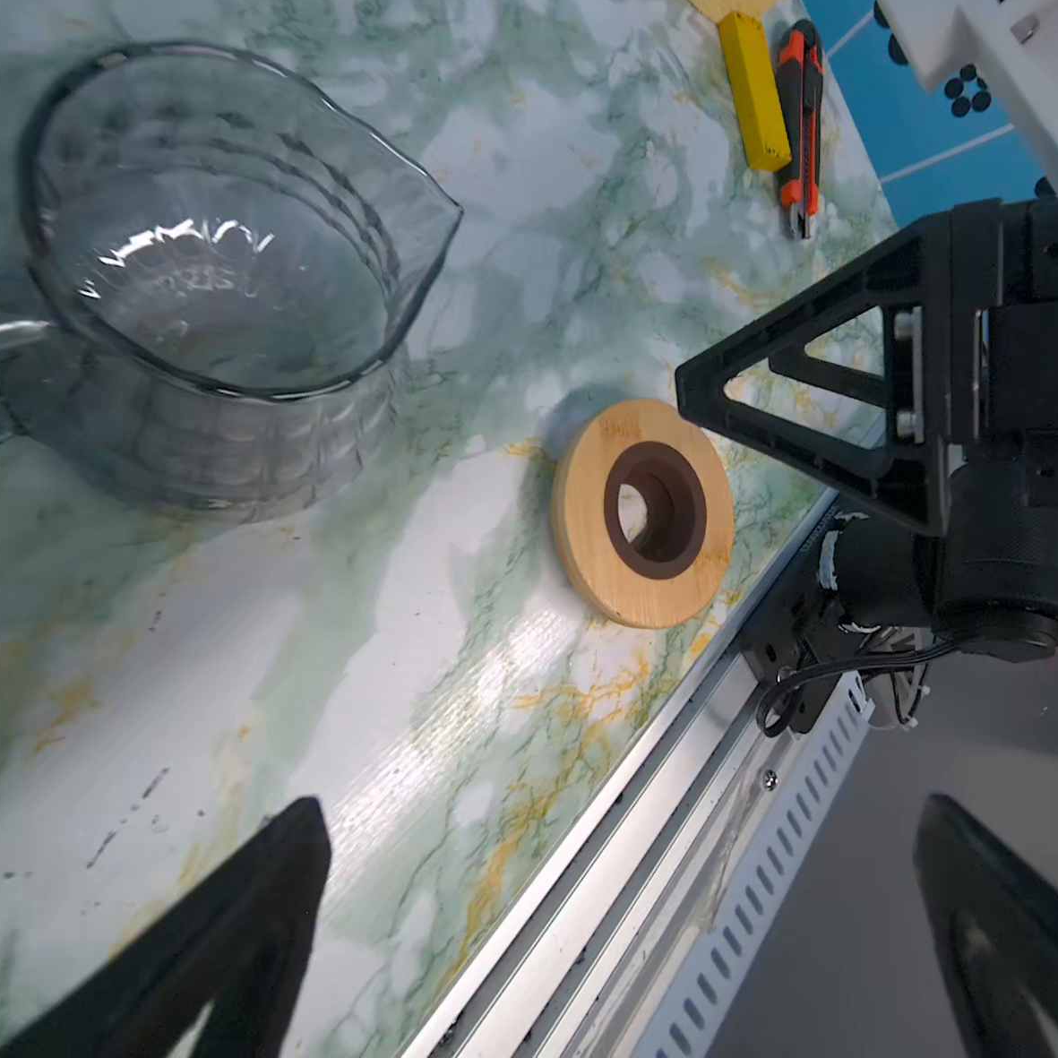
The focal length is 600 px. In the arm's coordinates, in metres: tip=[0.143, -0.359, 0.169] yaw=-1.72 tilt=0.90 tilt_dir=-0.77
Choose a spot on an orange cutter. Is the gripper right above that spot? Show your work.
Orange cutter: pixel (798, 124)
Spot straight below the gripper: (355, 716)
Gap right in the image ≈ 0.248 m
Gap up in the image ≈ 0.342 m
Image right, in the arm's axes = (cos(yaw), sin(yaw)) = (cos(-1.72), sin(-1.72)) = (-0.149, -0.989)
Image up, in the arm's axes = (-sin(yaw), cos(yaw)) = (0.989, -0.149)
Move = gap right · image right + gap up · image up = 0.248 · (-0.149, -0.989) + 0.342 · (0.989, -0.149) = (0.301, -0.296) m
Target = tip + move = (0.143, -0.359) + (0.301, -0.296) = (0.444, -0.655) m
Length of the move = √(0.301² + (-0.296)²) = 0.422 m
Lined up (within 0.02 m)? 0.422 ≥ 0.02, so no
